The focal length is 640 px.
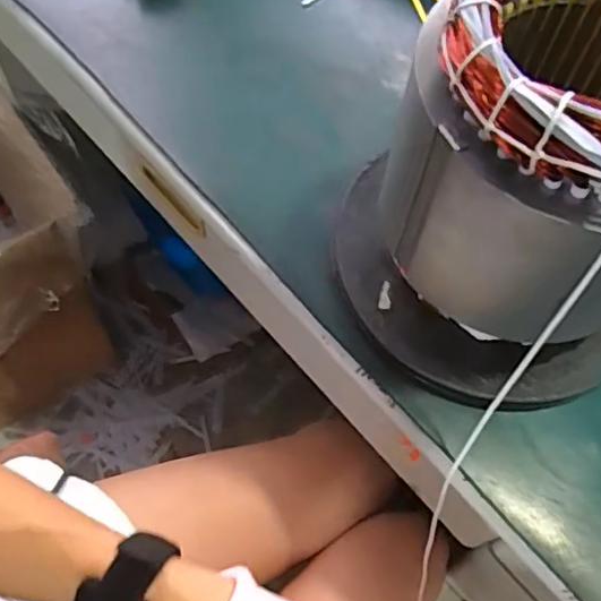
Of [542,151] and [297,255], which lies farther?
[297,255]

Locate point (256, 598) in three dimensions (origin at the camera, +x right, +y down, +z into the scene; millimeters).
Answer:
(-21, 143, 302)

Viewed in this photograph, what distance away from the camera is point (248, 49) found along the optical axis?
1.570 ft

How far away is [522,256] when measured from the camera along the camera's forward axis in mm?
282

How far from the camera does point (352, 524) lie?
551 mm

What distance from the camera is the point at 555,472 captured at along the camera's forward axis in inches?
13.47

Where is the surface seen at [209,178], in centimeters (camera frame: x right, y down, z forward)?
(-5.9, -8.0, 43.3)

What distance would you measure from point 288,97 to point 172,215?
18.2 centimetres

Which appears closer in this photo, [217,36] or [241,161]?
[241,161]

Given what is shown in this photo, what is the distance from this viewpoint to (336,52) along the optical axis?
1.589 ft

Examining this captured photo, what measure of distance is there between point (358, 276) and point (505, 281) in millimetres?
101

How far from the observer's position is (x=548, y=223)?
253 mm

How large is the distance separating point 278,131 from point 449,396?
0.700ft

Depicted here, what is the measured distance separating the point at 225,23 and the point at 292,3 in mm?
55

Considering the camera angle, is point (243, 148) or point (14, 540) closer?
point (14, 540)

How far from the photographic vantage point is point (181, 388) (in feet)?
3.634

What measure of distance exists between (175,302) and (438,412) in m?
0.875

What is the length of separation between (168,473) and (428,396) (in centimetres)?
26.5

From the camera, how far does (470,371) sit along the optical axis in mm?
357

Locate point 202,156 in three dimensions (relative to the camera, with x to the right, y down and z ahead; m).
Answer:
(-0.065, -0.096, 0.440)

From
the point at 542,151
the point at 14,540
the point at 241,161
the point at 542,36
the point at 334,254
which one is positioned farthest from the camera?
the point at 241,161

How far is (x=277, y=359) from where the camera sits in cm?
110.5

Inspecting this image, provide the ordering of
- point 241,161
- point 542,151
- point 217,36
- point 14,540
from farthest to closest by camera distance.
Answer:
point 217,36 > point 241,161 > point 14,540 > point 542,151
